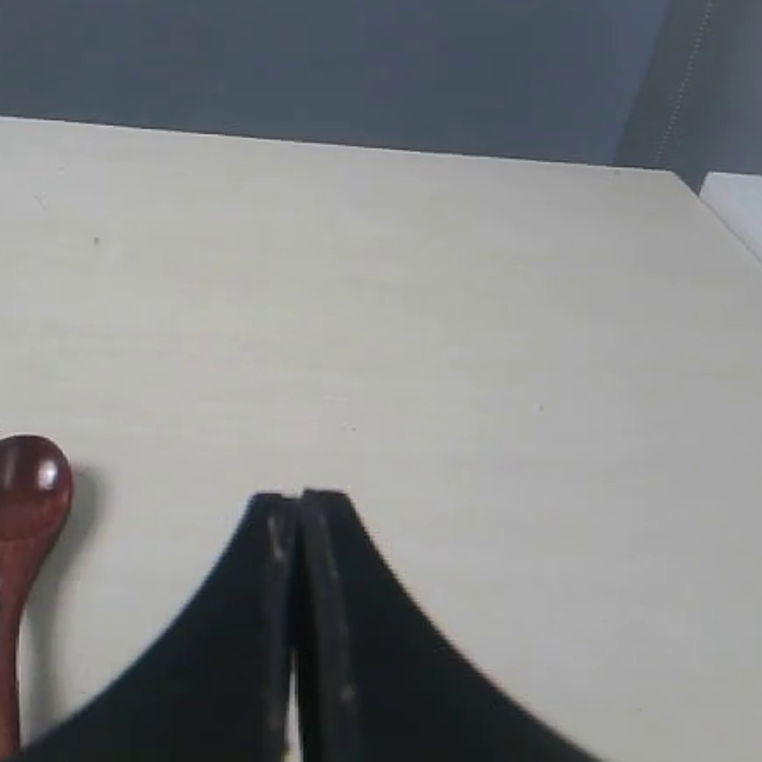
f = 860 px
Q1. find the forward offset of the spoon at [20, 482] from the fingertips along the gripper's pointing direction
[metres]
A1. Along the tool axis, the spoon at [20, 482] sits beyond the tool tip by 0.19 metres.

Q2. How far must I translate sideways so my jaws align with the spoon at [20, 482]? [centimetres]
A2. Measured left/right from the fingertips, the spoon at [20, 482] sits 11 centimetres left.

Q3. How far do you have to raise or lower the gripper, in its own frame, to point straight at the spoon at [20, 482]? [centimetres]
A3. The up/down offset of the spoon at [20, 482] from the tool axis, in the gripper's frame, is 10 centimetres down.

